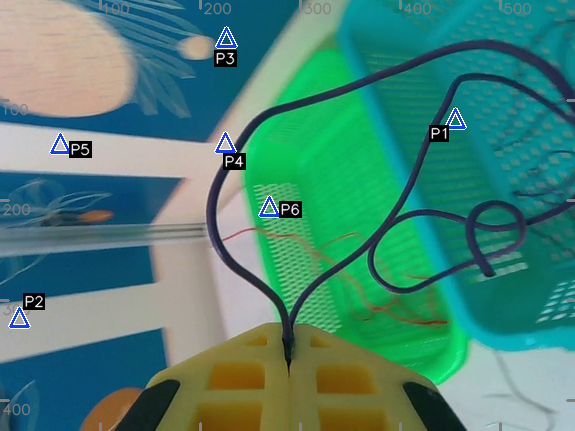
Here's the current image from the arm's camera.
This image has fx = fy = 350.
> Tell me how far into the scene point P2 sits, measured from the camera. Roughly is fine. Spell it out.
six hundred eighty-six millimetres
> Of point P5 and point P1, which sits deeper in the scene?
point P5
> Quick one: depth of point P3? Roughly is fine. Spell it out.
three hundred ninety-eight millimetres
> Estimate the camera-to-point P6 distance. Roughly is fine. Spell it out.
five hundred forty-seven millimetres
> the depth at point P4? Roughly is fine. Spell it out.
six hundred millimetres
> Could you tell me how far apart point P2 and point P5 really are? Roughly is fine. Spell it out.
four hundred eleven millimetres
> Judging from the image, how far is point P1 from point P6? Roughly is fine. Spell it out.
two hundred eighty-four millimetres
